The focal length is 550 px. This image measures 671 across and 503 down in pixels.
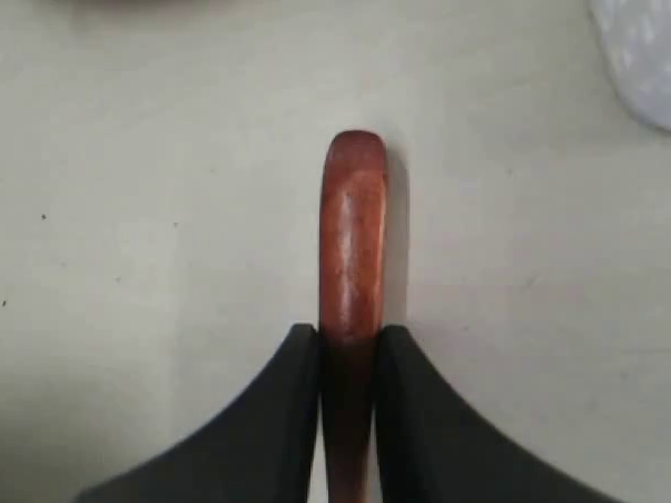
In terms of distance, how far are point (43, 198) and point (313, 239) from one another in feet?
0.26

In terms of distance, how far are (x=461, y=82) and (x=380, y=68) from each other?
0.066 feet

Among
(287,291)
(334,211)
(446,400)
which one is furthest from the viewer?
(287,291)

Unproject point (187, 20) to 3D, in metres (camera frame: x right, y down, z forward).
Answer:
(-0.040, -0.063, 0.147)

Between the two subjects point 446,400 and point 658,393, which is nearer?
point 446,400

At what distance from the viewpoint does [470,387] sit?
0.13 metres

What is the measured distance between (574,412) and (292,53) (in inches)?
4.27

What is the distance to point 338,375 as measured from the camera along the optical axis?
116 millimetres

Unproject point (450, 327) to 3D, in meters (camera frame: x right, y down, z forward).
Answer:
(0.027, 0.018, 0.129)

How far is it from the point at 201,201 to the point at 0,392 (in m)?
0.08

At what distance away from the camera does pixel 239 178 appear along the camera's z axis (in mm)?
142

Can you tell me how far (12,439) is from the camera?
156 mm

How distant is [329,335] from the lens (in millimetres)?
115

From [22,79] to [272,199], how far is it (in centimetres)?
8.5

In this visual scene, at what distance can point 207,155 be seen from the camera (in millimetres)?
145

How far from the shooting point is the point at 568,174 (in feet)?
0.41

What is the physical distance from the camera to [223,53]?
14.5 centimetres

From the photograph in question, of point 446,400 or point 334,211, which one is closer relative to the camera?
point 446,400

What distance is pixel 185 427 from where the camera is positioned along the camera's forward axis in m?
0.14

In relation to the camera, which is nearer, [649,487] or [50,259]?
[649,487]

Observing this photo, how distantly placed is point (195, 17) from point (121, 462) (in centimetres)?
12.0

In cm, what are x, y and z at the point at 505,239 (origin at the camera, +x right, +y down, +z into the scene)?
(3.9, -0.3, 12.7)

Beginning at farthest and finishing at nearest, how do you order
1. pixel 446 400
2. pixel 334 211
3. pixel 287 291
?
pixel 287 291
pixel 334 211
pixel 446 400
